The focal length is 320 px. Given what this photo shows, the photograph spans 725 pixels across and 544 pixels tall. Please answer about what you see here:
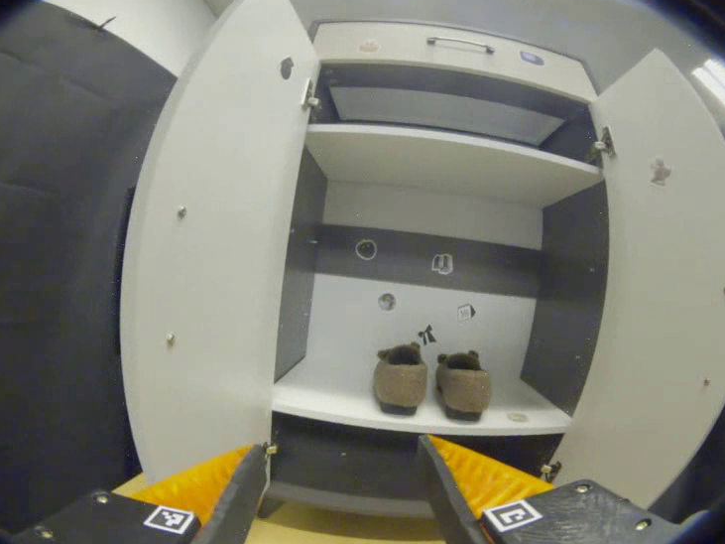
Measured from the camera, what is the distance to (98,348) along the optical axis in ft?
2.310

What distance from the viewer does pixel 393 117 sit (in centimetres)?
63.8

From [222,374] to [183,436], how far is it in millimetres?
81

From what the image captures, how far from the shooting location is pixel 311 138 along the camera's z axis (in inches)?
18.25

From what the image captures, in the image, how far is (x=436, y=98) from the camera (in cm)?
53.3

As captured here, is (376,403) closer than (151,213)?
No

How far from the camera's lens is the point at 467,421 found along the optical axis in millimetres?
373

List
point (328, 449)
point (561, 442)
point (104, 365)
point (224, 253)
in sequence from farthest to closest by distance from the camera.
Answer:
point (104, 365) > point (328, 449) > point (561, 442) > point (224, 253)

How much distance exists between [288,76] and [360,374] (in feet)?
1.852

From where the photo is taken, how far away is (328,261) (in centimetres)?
67.8

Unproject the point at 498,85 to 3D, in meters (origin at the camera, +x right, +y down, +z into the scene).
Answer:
(0.256, -0.384, 0.444)

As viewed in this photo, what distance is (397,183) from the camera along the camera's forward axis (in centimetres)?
64.7

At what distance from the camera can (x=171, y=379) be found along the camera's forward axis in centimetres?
18.7

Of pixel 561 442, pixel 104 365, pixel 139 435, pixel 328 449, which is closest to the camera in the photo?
pixel 139 435

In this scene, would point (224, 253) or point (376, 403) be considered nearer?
point (224, 253)

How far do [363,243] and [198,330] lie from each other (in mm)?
487

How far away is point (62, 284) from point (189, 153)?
0.844 meters

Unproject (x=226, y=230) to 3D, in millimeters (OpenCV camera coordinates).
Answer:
(-117, -42, 255)

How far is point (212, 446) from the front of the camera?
241mm

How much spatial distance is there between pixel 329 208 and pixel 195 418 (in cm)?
55.9

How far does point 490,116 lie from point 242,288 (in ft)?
2.035

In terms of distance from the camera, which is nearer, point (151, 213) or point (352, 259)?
point (151, 213)

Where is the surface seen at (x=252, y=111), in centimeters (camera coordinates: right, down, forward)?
(-10.2, -17.9, 25.8)
